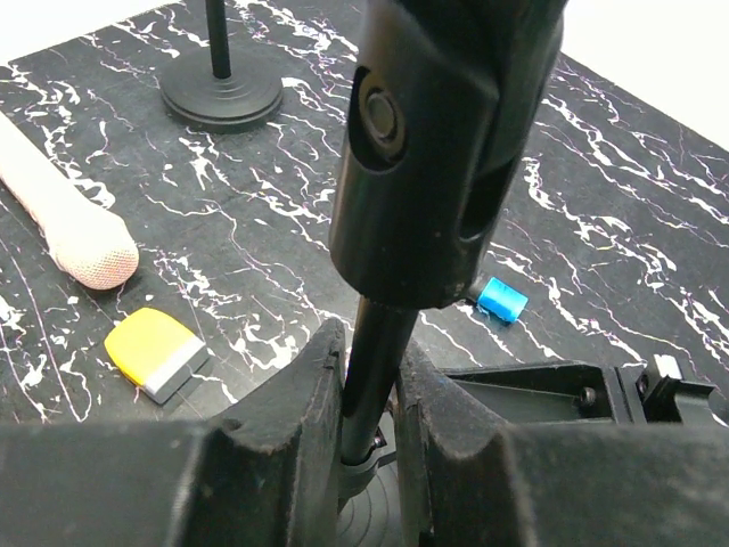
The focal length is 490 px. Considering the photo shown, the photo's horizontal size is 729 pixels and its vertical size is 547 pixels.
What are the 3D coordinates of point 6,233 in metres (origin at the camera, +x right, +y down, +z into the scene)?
(-0.258, -0.029, 0.357)

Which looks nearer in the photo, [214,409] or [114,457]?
[114,457]

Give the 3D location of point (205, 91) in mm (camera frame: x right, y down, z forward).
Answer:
(-143, -163, 446)

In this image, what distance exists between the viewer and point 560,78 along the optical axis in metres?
0.580

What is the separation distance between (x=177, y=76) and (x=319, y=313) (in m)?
0.268

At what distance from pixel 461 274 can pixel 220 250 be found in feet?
1.044

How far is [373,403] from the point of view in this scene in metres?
0.115

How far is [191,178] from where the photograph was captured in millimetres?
411

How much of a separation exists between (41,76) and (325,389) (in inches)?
19.47

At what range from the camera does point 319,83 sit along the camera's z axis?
504 millimetres

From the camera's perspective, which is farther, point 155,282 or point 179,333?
point 155,282

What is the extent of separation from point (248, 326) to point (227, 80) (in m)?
0.246

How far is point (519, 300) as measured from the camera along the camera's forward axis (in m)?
0.373

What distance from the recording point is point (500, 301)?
371mm

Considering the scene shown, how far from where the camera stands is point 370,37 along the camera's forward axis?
0.221ft

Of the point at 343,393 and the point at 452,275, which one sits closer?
the point at 452,275

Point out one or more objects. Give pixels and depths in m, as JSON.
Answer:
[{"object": "clip", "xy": [437, 148], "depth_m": 0.070}, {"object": "yellow-and-grey block", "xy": [155, 351], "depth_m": 0.303}, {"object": "cream microphone", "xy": [39, 194], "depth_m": 0.338}]

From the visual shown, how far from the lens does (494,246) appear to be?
16.54 inches
